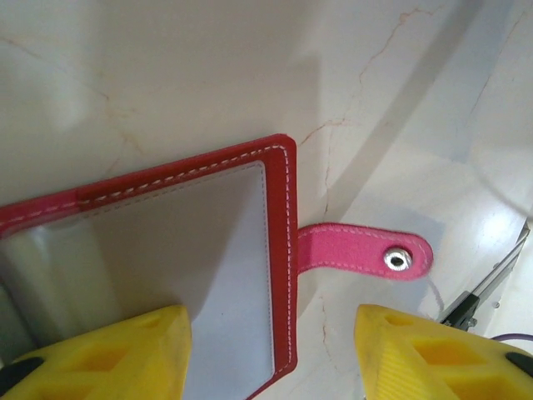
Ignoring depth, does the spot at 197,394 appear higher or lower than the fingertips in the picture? Lower
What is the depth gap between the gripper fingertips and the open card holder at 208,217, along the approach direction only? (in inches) About 0.3 in
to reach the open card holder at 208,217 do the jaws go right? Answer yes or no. No
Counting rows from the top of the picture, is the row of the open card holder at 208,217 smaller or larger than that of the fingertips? Smaller
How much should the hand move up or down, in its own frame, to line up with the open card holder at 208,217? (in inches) Up 1.1 in
